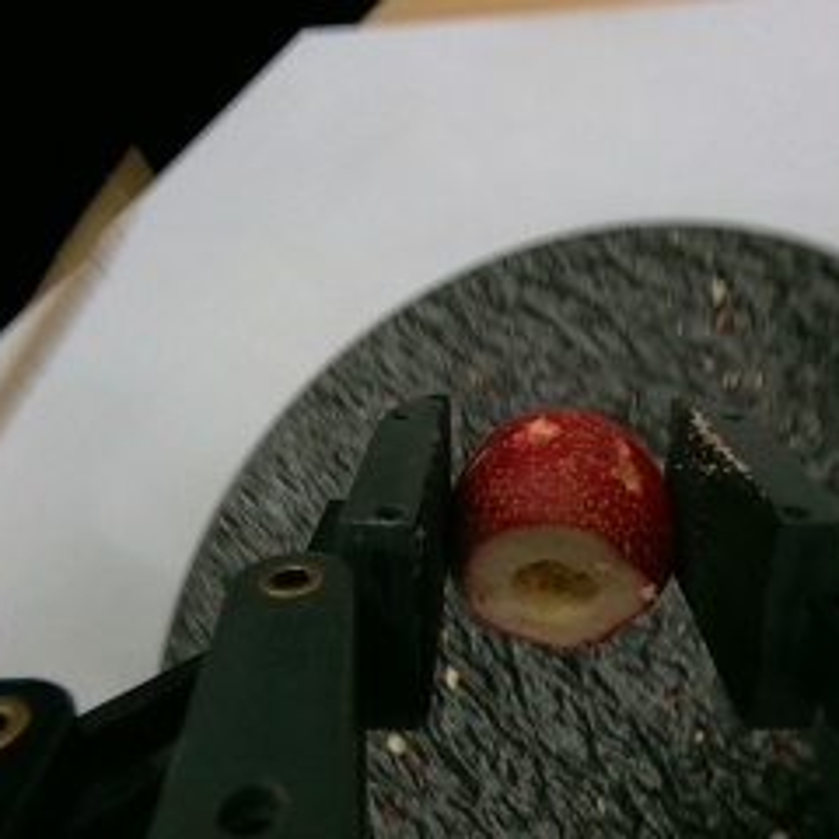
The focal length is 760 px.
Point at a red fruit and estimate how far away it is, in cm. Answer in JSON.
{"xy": [561, 491], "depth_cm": 8.8}
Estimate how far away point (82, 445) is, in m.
0.330
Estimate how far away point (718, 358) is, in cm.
18.9
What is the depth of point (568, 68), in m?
0.334
